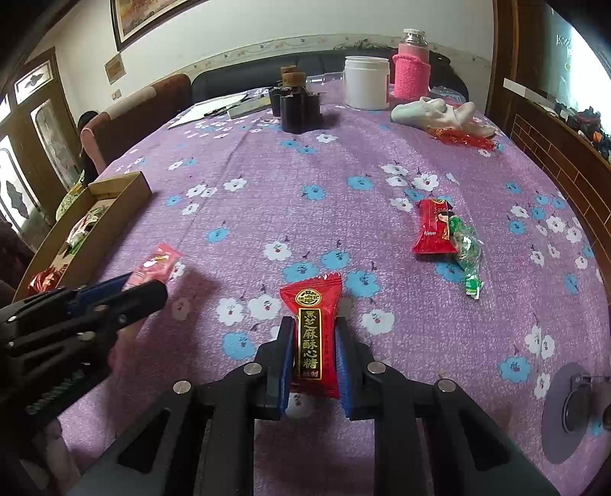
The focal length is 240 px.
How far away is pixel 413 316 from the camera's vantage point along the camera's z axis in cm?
12.7

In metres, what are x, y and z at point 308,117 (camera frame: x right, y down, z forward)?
(-0.004, -0.198, 0.277)

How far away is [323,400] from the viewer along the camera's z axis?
10.4cm

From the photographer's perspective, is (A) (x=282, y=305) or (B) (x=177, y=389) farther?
(A) (x=282, y=305)

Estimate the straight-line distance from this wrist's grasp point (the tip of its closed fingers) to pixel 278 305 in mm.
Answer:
26

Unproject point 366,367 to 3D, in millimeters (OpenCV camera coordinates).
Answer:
(20, 39, 80)

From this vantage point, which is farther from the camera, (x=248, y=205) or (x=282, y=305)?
(x=248, y=205)

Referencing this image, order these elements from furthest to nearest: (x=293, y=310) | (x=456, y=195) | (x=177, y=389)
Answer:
1. (x=456, y=195)
2. (x=293, y=310)
3. (x=177, y=389)

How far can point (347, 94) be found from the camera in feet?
1.150

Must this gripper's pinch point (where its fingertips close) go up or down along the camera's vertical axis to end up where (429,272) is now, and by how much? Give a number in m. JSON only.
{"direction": "up", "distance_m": 0.030}

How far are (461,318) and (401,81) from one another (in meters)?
0.479

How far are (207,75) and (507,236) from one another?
1863 millimetres

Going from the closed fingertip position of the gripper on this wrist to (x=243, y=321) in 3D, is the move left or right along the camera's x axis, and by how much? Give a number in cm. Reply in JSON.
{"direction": "left", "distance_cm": 4.3}

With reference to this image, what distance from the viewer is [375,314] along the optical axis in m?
0.131

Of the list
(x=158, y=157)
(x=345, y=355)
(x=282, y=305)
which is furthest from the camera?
(x=158, y=157)

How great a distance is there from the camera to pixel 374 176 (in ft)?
0.706

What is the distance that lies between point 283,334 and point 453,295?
0.108m

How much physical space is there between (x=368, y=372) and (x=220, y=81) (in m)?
1.747

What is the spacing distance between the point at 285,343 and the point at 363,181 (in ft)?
0.567

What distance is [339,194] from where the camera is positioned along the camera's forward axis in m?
0.201

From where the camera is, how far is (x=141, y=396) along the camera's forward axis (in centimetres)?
10.4

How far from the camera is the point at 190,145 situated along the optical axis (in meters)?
0.332

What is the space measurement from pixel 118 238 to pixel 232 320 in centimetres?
19.7

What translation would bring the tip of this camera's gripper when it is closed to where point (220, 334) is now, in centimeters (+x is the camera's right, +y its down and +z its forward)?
(-5.7, 0.7, 0.2)

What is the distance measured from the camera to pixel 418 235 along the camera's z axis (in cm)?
16.4

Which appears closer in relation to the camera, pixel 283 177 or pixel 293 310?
pixel 293 310

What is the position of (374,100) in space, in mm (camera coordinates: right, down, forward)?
(112, -290, 338)
